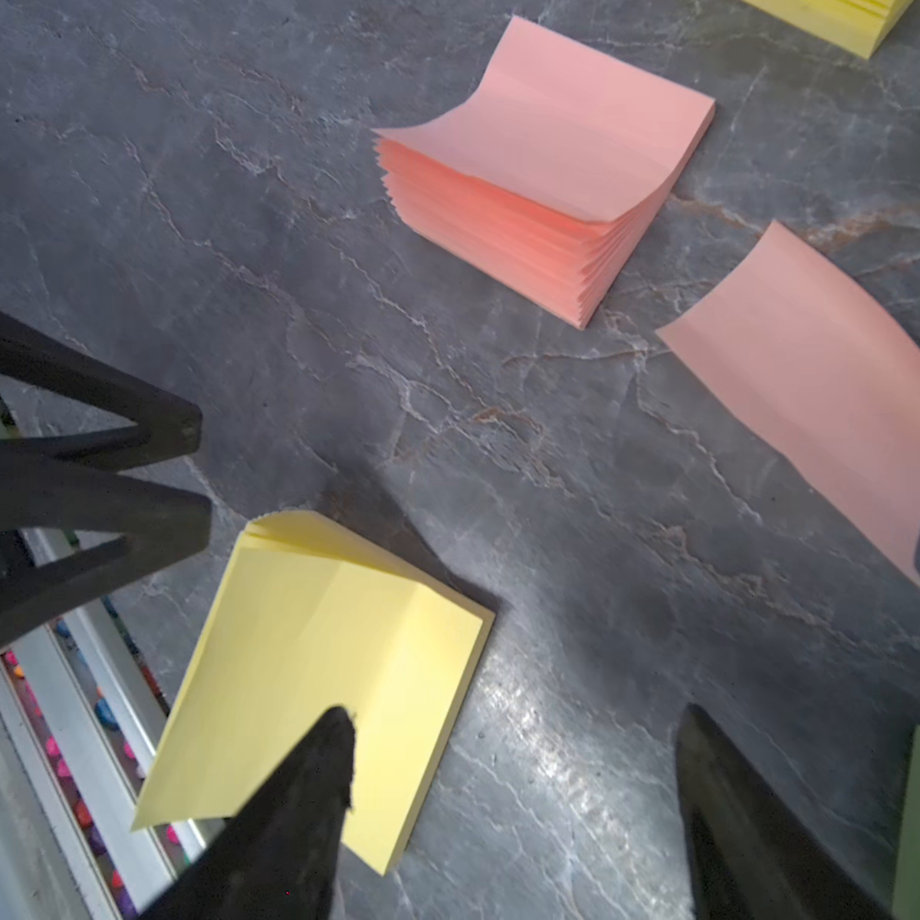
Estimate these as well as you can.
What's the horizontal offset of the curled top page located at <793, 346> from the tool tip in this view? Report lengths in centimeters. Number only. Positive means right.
8.0
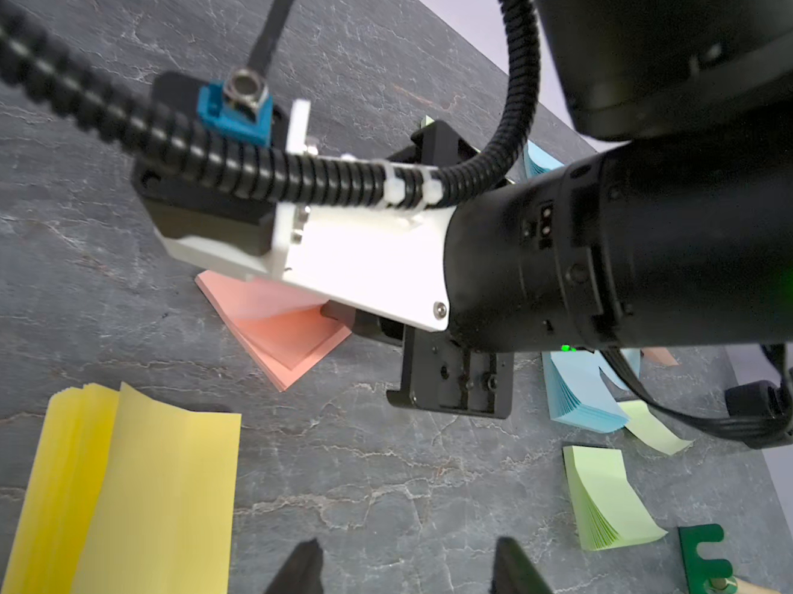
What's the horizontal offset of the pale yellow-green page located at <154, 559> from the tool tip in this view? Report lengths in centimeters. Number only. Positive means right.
-10.0
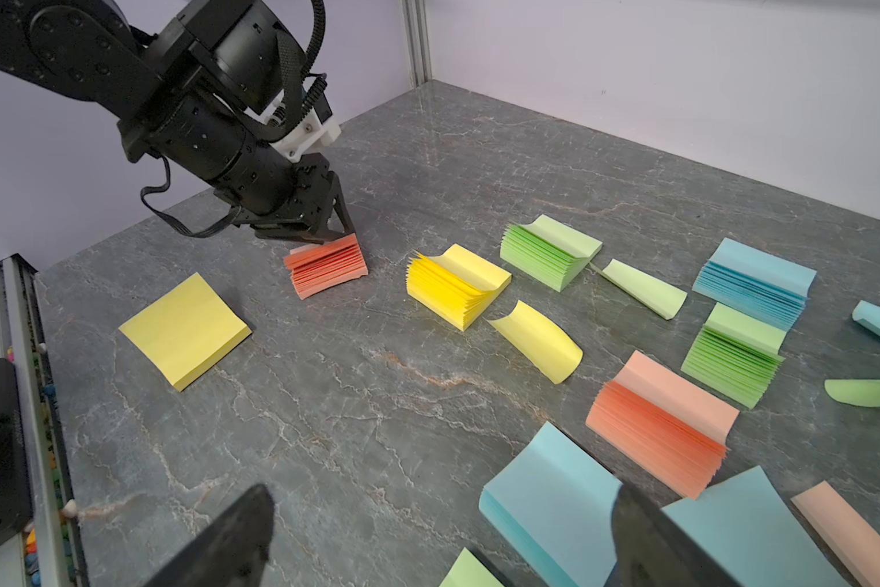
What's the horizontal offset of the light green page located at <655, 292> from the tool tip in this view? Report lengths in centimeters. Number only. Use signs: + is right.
20.2
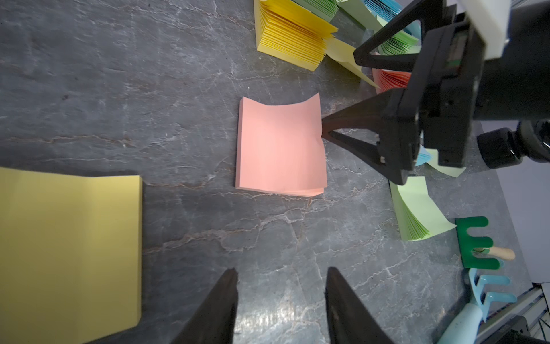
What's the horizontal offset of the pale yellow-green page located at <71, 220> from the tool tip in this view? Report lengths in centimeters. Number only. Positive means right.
-10.7
